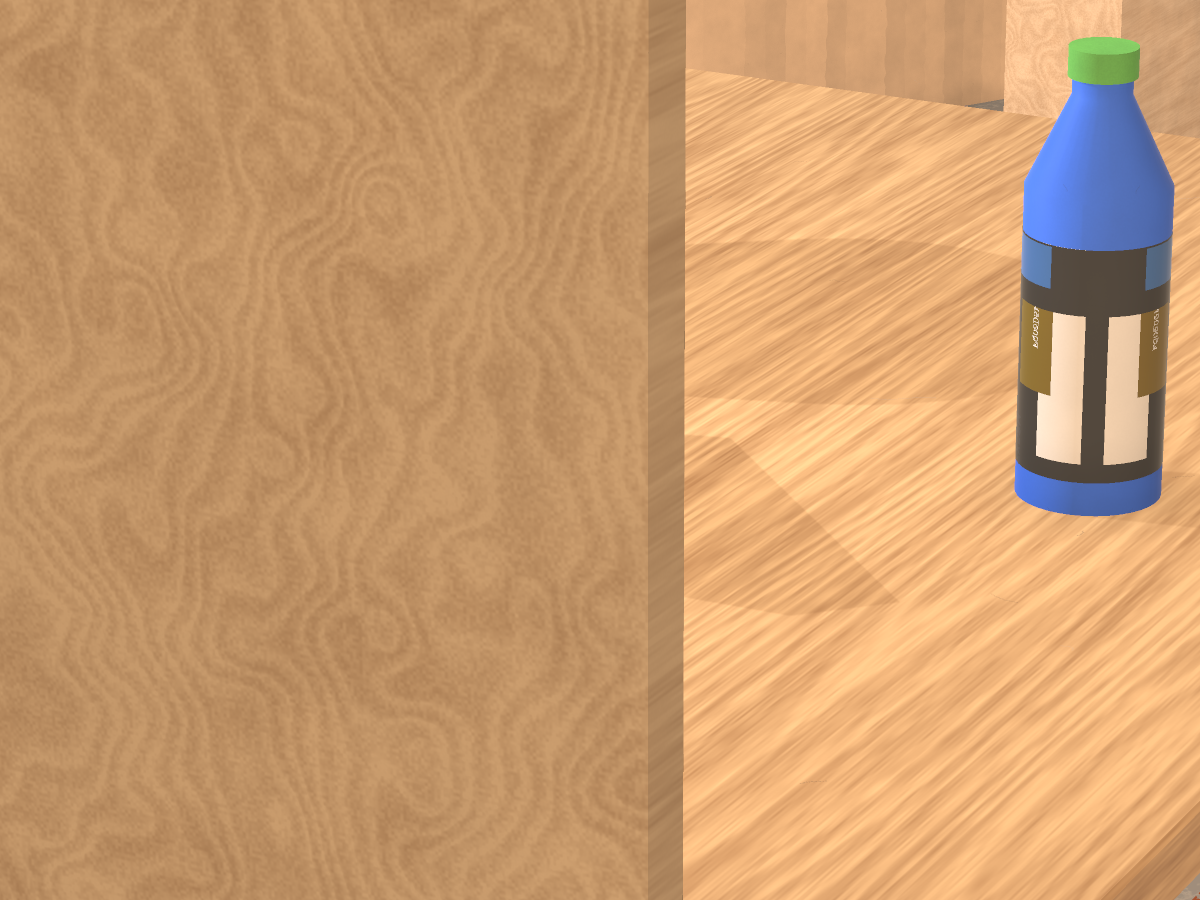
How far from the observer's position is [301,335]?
3.748 ft

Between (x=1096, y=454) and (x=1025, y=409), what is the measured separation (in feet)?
0.12

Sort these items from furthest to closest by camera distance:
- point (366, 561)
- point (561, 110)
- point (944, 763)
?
point (944, 763) > point (366, 561) > point (561, 110)

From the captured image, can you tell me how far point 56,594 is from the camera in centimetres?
121.2

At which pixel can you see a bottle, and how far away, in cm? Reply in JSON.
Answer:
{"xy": [1095, 298], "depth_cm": 181.4}

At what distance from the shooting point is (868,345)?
6.779 ft

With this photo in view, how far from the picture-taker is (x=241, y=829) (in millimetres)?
1205

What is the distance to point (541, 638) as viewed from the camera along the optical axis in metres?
1.13

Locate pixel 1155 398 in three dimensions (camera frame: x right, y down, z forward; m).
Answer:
(0.238, -0.022, 1.842)

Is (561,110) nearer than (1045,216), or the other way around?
(561,110)

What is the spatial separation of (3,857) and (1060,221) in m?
0.70

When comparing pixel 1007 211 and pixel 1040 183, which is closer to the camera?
pixel 1040 183

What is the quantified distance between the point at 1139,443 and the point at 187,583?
0.74 meters

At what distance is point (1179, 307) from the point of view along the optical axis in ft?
6.96

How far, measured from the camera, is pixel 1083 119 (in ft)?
5.93

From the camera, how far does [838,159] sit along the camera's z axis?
7.775 ft

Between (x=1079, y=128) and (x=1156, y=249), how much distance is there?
0.06 m

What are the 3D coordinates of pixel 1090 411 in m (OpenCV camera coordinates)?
(0.209, -0.016, 1.832)
